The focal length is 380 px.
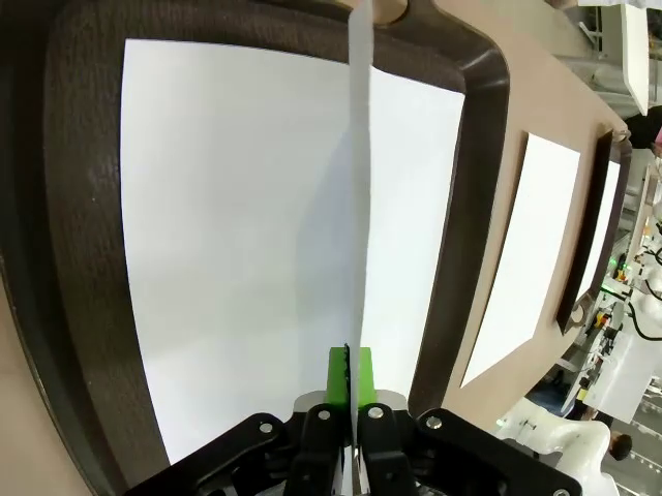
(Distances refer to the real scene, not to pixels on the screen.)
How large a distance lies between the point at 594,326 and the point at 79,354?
2.654 m

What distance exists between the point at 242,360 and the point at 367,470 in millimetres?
131

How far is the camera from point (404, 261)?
0.825 feet

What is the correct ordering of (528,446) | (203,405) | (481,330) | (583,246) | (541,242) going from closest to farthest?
(203,405) < (481,330) < (541,242) < (583,246) < (528,446)

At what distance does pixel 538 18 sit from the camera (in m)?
1.766

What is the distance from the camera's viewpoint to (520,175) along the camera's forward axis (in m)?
0.333

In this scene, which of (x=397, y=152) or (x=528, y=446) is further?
(x=528, y=446)

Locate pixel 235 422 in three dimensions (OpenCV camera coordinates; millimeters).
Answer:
(-56, 102, 205)

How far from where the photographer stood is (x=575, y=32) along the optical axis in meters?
2.202

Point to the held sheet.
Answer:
(359,186)

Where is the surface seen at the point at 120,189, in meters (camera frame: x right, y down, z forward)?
(-0.083, -0.025, 0.132)

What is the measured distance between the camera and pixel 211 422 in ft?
0.634

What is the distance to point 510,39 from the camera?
259mm

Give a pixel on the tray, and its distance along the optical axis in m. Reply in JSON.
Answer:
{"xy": [229, 238], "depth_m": 0.167}

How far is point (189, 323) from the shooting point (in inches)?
6.60

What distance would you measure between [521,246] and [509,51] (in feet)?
0.708

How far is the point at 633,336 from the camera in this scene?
1.744 metres

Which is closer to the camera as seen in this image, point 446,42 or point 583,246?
point 446,42

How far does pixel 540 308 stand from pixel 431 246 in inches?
14.64
